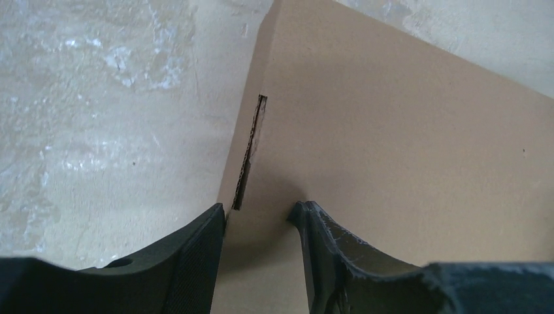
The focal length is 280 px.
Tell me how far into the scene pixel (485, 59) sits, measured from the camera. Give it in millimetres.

261 millimetres

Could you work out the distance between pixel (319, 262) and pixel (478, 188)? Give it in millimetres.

151 millimetres

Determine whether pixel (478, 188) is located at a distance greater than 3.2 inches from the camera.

yes

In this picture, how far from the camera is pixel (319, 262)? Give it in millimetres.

96 millimetres

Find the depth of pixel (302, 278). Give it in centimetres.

15.1 centimetres

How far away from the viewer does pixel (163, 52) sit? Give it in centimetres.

18.3 centimetres

